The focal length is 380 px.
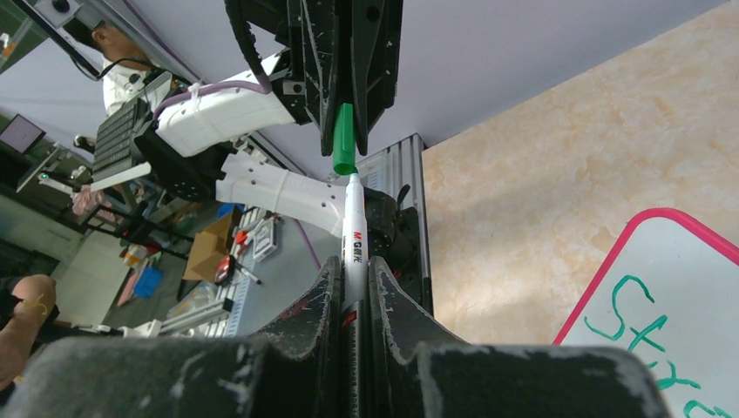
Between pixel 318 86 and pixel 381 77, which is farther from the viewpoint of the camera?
pixel 381 77

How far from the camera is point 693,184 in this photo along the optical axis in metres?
0.440

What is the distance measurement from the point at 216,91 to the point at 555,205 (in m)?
0.467

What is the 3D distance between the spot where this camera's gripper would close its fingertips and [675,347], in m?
0.213

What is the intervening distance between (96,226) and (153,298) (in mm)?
715

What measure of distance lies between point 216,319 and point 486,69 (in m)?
0.807

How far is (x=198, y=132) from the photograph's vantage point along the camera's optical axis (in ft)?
1.425

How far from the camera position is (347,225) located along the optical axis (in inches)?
5.90

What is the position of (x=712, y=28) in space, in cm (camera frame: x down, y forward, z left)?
(-26.4, 53.8, -49.4)

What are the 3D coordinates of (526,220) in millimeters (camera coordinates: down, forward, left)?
(13, 549, -230)

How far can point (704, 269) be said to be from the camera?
206 millimetres

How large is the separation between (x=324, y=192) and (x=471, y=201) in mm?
255

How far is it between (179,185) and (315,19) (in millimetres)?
374

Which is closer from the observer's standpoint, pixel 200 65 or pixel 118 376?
pixel 118 376

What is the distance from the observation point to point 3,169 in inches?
112.47

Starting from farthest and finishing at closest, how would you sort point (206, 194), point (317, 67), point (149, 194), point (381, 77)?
point (149, 194) > point (206, 194) > point (381, 77) > point (317, 67)

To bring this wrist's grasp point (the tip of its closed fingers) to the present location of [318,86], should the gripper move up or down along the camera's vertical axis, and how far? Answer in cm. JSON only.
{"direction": "up", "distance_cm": 9.4}

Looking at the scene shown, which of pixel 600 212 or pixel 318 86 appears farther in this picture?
pixel 600 212

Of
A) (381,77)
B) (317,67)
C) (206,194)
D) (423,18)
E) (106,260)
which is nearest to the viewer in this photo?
(317,67)

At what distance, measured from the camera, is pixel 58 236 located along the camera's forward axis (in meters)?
4.138

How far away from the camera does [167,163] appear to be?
0.465m

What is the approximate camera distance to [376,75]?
0.780 ft

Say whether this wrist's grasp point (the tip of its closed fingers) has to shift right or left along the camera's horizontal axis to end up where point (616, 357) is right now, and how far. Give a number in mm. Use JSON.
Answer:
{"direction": "right", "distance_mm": 26}

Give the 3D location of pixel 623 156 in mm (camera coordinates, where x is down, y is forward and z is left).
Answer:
(-76, 511, -348)

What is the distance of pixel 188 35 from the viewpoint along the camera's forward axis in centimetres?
67.3

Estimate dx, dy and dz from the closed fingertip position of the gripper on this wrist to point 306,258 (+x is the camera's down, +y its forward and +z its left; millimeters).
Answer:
(80, 667, 133)

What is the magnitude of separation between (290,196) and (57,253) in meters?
4.912
